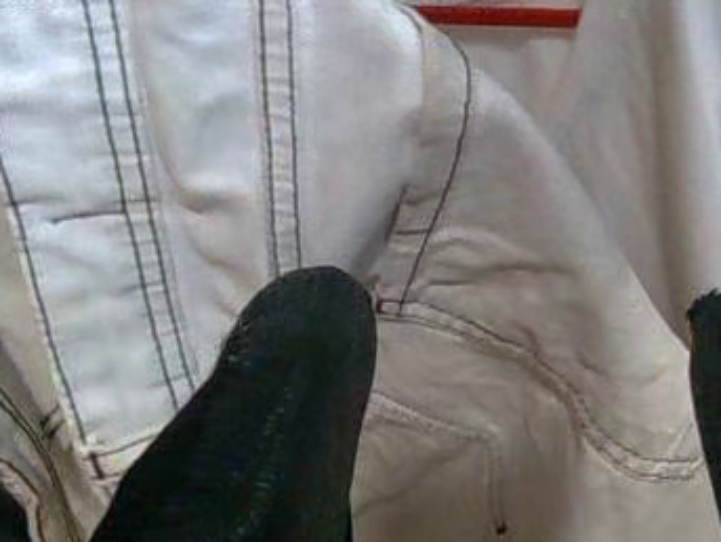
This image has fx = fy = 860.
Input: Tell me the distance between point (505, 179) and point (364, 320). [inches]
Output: ~4.9 in
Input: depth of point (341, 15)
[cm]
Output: ~19.9 cm
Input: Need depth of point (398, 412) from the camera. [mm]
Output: ~323 mm
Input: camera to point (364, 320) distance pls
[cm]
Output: ~9.7 cm
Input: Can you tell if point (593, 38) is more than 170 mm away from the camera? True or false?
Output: True
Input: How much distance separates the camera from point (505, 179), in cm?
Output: ~21.3 cm
